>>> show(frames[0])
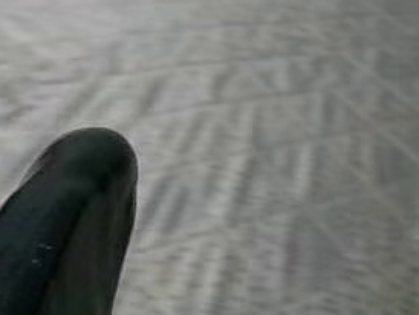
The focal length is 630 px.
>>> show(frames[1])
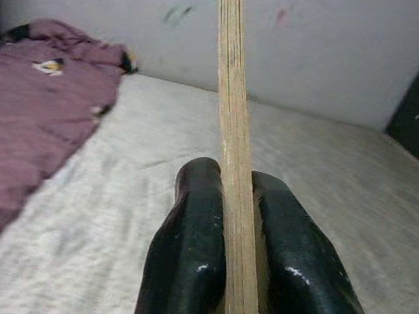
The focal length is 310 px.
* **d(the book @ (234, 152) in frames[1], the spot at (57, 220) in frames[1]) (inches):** 21.9
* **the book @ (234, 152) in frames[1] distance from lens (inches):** 3.3
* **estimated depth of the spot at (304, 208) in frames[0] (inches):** 25.7
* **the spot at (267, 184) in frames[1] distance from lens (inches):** 3.2
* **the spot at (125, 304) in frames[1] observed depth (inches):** 17.5
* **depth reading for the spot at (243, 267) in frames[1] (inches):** 2.7
